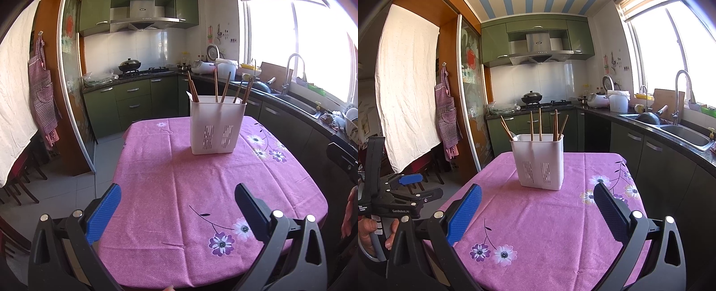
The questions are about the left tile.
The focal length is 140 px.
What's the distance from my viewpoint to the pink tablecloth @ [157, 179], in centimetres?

32.7 cm

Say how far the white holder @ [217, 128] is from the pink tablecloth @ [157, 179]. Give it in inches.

7.9 in

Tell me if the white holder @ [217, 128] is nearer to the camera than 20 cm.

no

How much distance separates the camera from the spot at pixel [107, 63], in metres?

1.617 m

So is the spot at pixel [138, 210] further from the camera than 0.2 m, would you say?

yes

